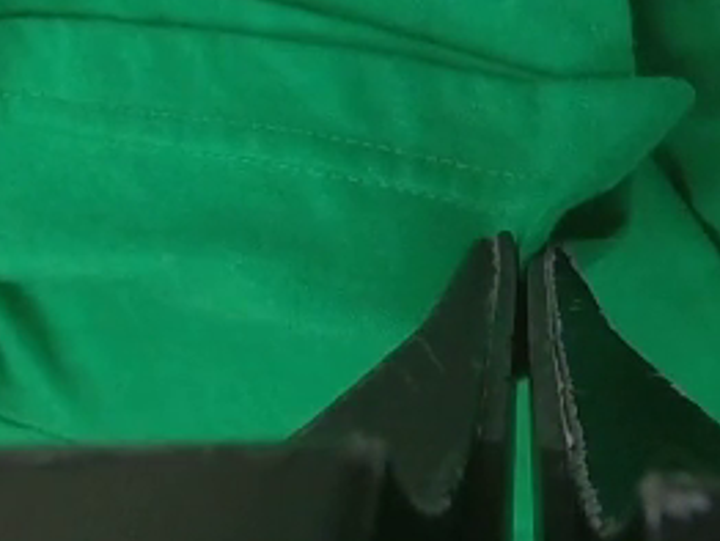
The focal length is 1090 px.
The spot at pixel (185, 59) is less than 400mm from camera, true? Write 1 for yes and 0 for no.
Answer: 1
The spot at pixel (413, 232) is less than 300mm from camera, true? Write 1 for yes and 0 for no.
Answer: 1
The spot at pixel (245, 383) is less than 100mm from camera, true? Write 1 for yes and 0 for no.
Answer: 0
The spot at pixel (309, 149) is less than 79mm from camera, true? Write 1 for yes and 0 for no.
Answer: 0
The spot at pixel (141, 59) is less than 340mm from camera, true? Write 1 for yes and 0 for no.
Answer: 1
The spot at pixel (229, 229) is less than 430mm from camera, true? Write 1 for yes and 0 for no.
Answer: 1
